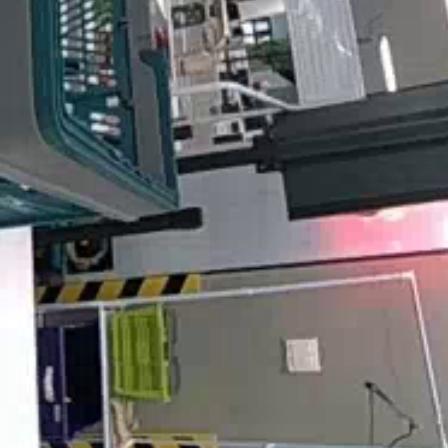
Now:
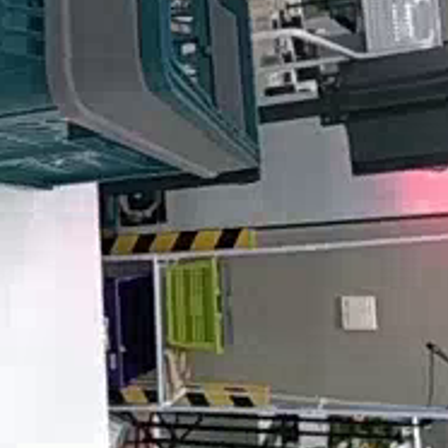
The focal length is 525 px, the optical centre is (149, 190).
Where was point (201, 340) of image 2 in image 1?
[148, 389]
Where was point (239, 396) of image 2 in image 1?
[188, 444]
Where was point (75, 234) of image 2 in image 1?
[4, 278]
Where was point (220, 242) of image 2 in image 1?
[166, 287]
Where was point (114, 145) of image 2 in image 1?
[30, 191]
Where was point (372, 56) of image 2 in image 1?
[303, 108]
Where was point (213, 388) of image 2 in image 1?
[160, 438]
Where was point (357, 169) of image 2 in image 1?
[293, 214]
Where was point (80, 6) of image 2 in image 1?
out of view
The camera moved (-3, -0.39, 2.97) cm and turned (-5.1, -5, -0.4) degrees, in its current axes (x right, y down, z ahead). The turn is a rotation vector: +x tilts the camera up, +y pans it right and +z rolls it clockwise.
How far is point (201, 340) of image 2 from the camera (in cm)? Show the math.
In image 1: (148, 389)
Lens distortion: small
Without the rotation = (148, 389) rotated by (5.1, 5, 0.4) degrees = (192, 338)
Shift in x = 192 - 201 = -9 px, too small to triangulate
Estimated depth ≈ 187.3 cm
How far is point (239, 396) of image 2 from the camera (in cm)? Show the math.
In image 1: (188, 444)
Lens distortion: small
Without the rotation = (188, 444) rotated by (5.1, 5, 0.4) degrees = (231, 391)
Shift in x = 231 - 239 = -8 px, too small to triangulate
Estimated depth ≈ 203.9 cm
